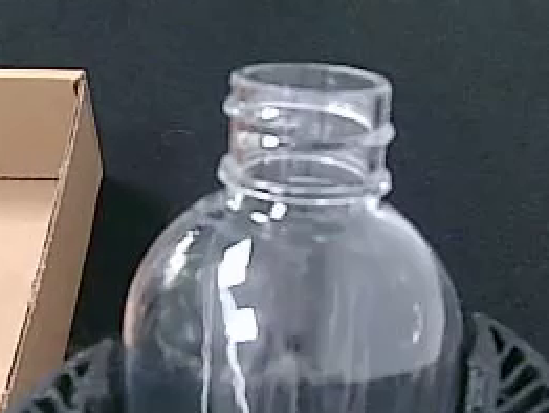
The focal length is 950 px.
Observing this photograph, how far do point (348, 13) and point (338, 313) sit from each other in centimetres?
34.9

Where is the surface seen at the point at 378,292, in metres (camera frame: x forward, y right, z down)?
(0.115, 0.013, 0.010)

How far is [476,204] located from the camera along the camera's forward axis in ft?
1.171

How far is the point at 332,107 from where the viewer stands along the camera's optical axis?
0.114 meters

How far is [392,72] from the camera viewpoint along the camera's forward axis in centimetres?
41.3

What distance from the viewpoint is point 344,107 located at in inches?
4.51

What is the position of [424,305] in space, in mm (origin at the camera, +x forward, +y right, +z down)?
(119, 19, 12)

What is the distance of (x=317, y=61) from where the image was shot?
42.0cm

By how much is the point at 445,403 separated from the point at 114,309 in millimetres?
220

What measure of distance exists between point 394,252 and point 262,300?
1.8cm

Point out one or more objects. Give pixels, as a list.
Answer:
- upright clear bottle (290,405)

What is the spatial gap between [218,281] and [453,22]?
348mm

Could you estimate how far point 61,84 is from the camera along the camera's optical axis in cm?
33.5

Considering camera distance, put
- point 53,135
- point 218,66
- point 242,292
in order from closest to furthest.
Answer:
point 242,292 < point 53,135 < point 218,66

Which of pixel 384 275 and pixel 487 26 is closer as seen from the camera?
pixel 384 275

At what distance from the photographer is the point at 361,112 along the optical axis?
116 millimetres

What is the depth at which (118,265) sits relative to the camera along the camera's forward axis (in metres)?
0.340

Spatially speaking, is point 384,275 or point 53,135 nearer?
point 384,275
